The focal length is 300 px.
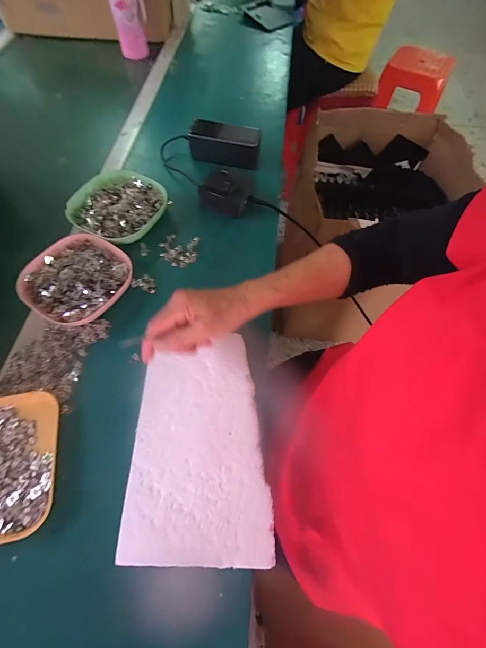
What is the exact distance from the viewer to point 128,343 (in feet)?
1.37

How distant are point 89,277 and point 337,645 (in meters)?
0.64

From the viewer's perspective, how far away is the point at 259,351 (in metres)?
1.15

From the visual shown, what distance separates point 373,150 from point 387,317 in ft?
3.17

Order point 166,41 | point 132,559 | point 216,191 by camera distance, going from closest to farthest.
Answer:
point 132,559, point 216,191, point 166,41

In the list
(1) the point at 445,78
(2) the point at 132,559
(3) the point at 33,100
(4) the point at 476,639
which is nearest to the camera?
(4) the point at 476,639

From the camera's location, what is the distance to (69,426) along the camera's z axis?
0.35 meters

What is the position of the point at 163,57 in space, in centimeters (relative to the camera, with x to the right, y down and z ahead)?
(-19.5, -64.9, 71.1)

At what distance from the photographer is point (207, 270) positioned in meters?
0.47

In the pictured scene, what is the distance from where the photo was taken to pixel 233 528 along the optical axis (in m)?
0.30

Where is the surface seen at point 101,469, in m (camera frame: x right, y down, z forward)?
(-0.168, 0.173, 0.353)

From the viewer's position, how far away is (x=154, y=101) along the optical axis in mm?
668

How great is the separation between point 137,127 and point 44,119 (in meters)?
0.28

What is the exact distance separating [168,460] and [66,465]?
0.12m

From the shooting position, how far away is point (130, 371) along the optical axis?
41.0 cm

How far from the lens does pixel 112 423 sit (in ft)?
1.24

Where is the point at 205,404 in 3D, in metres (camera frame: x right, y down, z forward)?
(-0.045, 0.095, 0.354)

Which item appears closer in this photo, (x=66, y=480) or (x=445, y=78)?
(x=66, y=480)

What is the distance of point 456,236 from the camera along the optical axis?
0.848 feet

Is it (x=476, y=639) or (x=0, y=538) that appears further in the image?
(x=0, y=538)

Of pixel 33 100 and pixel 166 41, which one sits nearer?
pixel 33 100

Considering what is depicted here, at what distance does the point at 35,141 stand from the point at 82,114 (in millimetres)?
135

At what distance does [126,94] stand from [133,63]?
7.0 centimetres
